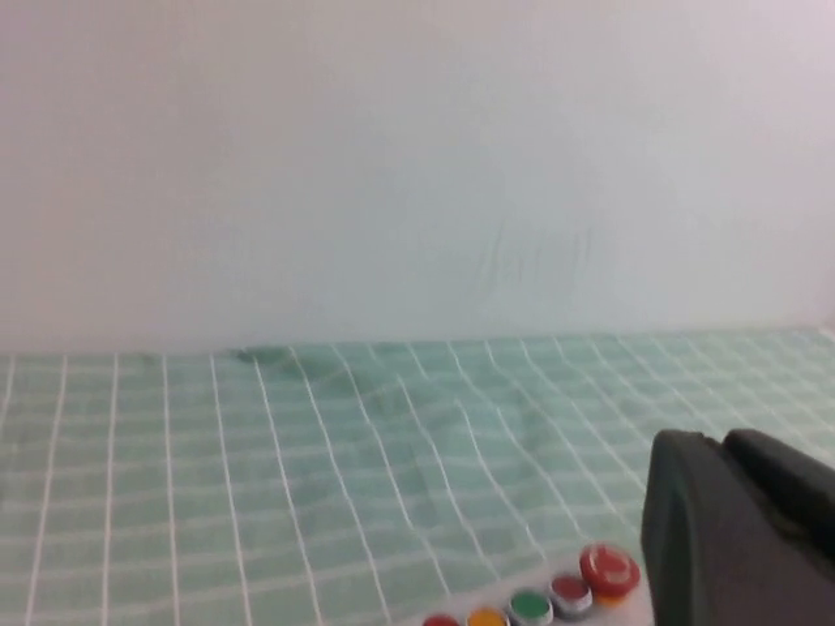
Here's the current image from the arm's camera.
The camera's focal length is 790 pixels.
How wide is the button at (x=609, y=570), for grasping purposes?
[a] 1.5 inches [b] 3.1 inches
a
